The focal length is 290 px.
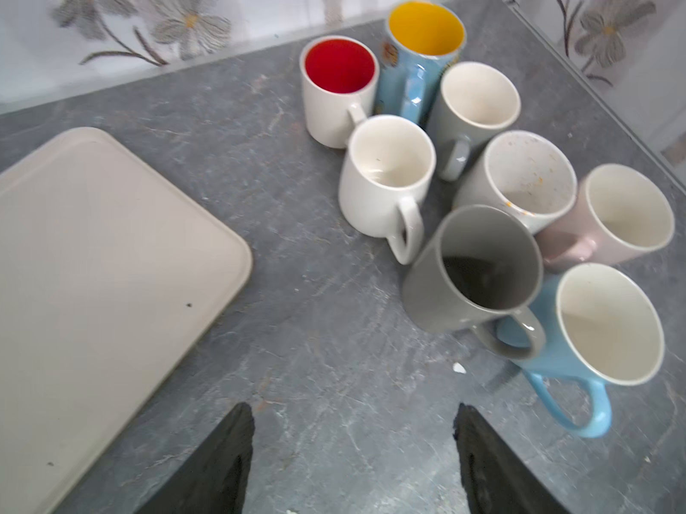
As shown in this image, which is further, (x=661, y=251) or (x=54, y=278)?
(x=661, y=251)

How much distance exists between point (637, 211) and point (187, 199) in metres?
0.447

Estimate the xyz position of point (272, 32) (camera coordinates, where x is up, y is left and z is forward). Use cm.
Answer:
(33.2, 11.0, 45.6)

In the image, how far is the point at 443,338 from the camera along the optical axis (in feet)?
0.964

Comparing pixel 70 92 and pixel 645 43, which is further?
pixel 645 43

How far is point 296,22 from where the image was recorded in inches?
18.08

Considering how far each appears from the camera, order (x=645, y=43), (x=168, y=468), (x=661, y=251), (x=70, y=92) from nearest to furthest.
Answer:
(x=168, y=468), (x=661, y=251), (x=70, y=92), (x=645, y=43)

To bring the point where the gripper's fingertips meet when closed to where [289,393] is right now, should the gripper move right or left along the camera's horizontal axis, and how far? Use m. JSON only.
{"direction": "left", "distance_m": 0.052}

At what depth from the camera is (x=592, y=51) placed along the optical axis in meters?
0.488

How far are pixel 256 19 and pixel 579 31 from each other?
56.2cm

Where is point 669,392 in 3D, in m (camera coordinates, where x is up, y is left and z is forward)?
(-0.134, -0.345, 0.287)

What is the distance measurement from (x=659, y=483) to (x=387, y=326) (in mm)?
288

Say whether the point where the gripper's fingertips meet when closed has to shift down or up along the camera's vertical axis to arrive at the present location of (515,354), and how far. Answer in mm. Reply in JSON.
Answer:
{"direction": "down", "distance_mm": 24}

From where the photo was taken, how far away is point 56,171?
0.330 metres

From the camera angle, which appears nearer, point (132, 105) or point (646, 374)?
point (646, 374)

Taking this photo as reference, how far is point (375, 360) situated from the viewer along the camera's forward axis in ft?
0.930

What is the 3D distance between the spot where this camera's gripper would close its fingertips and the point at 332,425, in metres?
0.193

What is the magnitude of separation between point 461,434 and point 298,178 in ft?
1.015

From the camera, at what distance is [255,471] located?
0.815 ft

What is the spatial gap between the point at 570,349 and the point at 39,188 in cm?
51.5

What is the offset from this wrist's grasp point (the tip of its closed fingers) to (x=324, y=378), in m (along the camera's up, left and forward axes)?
(-0.058, 0.020, 0.181)

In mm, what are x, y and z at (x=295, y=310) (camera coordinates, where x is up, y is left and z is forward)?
(-51, 47, 296)

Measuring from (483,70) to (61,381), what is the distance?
1.576ft

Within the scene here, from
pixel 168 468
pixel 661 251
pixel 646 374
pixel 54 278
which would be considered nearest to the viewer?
pixel 646 374

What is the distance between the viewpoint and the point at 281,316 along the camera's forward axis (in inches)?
11.52

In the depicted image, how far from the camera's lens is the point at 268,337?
286 millimetres

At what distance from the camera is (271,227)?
0.326 metres
